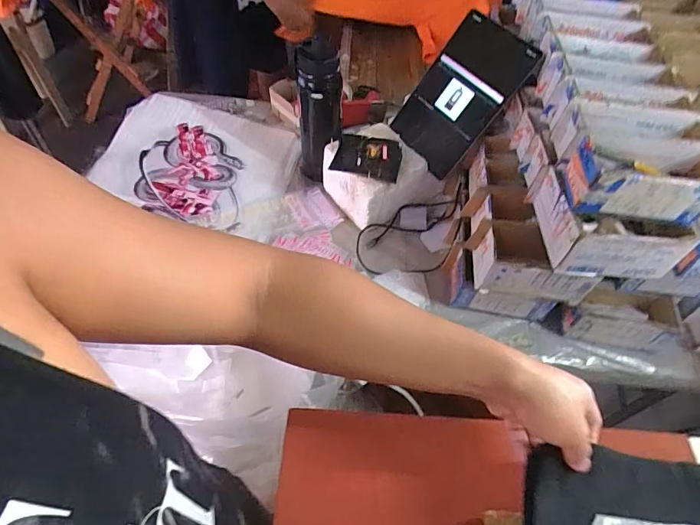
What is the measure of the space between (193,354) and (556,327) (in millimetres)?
592

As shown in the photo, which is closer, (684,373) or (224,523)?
(224,523)

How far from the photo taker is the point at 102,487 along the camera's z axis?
0.642 ft

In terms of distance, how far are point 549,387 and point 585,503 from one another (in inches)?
5.39

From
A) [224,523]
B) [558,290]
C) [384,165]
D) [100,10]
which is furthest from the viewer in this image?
[100,10]

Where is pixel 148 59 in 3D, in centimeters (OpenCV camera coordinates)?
(-98.6, -99.3, 217.5)

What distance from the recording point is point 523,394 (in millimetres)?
358

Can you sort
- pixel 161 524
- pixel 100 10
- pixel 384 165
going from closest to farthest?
pixel 161 524 → pixel 384 165 → pixel 100 10

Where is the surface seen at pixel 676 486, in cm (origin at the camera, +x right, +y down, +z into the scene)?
(33.2, 22.8, 45.2)

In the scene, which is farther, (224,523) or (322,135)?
(322,135)

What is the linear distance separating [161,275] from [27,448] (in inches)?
4.52

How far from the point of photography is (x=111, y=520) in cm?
19.7

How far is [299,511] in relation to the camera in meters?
0.469

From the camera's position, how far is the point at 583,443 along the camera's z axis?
14.57 inches

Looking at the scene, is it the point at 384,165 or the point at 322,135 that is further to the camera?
the point at 322,135

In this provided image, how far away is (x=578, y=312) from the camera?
2.240 ft

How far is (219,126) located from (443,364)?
836mm

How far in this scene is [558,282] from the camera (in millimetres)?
634

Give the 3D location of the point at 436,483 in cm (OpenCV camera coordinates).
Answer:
(8.9, 22.7, 45.8)

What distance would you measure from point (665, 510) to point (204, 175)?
86.5cm

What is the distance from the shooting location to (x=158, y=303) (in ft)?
0.872

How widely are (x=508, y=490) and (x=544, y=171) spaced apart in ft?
1.371

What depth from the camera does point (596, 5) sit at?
0.775 m
